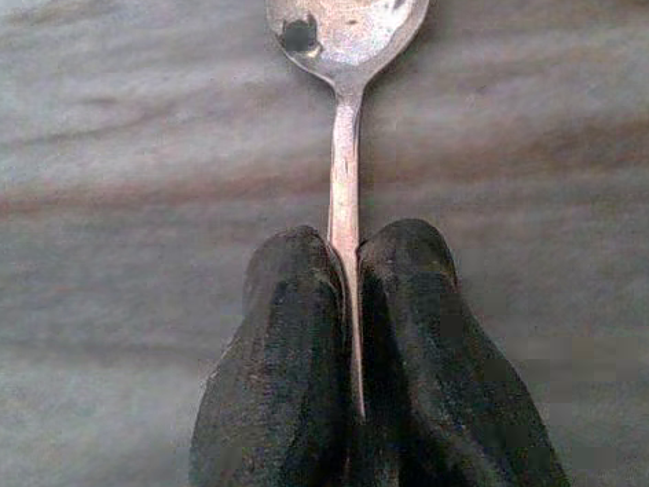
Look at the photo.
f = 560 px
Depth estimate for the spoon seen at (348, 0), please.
5 in.
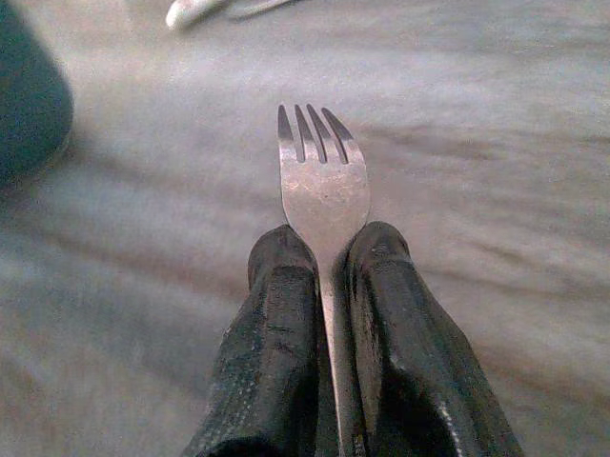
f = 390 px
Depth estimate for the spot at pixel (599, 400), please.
3 in.
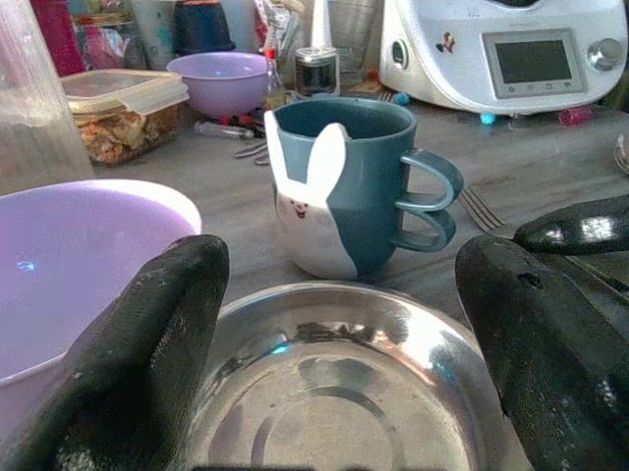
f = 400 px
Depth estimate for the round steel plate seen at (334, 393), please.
7 in.
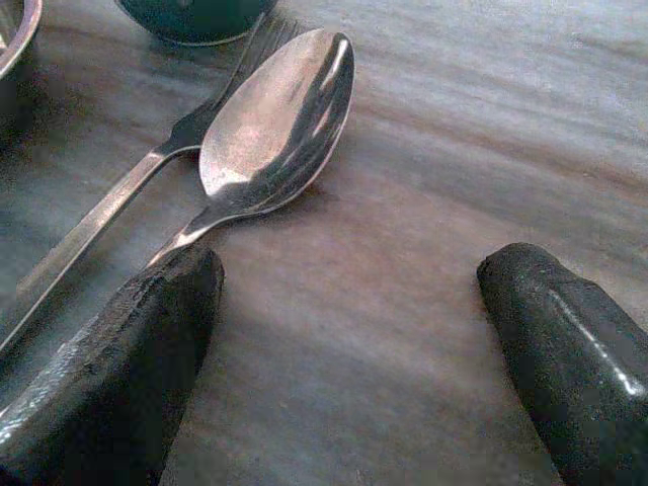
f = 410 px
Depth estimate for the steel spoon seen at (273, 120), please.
4 in.
